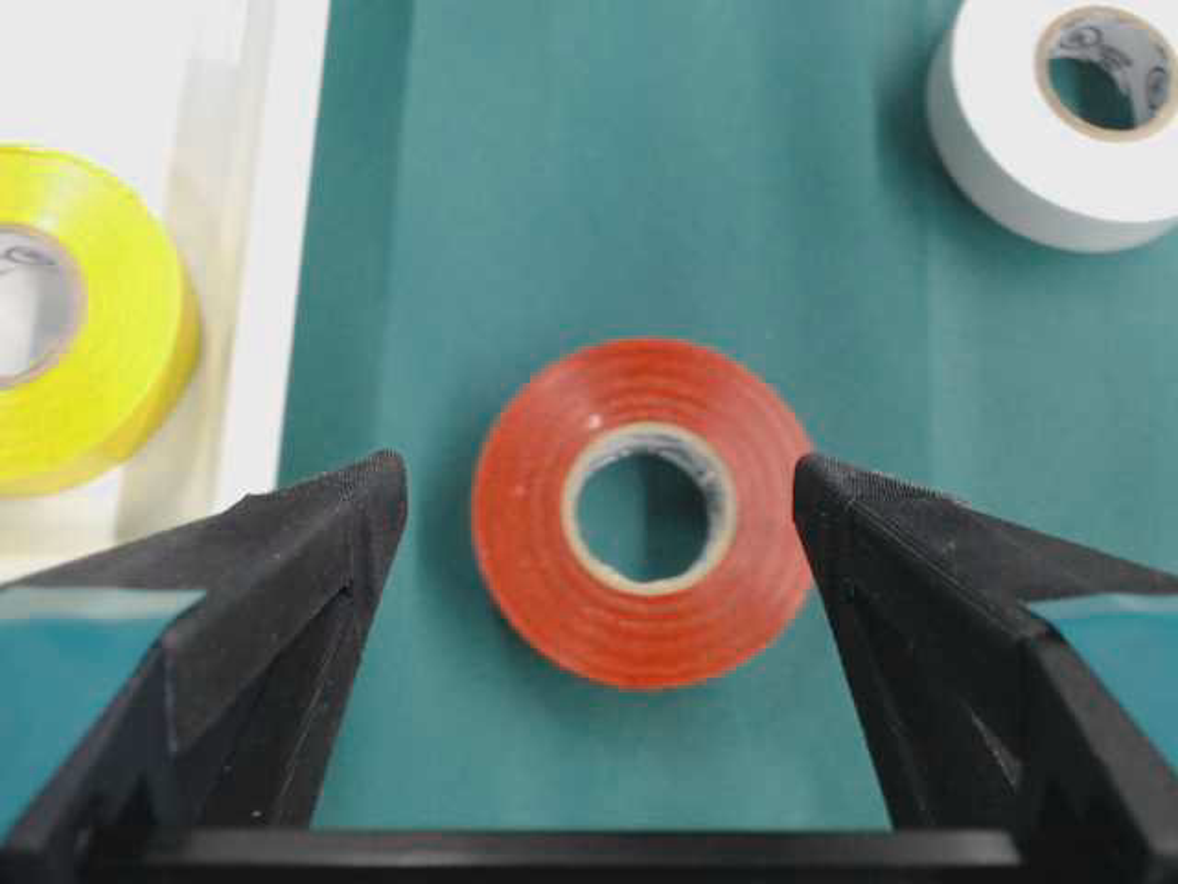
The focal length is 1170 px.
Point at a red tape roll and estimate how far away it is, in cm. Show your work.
Location: (676, 400)
Edges: (641, 339), (641, 687)
Apparent span = 687 − 339 = 348 px
True span ≈ 7.3 cm
Distance from the camera = focal length × true span / apparent span = 1170 × 7.3 / 348 = 24.5 cm
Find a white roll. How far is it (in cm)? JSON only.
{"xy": [1077, 185], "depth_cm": 27.1}
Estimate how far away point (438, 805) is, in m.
0.244
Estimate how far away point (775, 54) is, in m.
0.295
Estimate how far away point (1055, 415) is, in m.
0.276
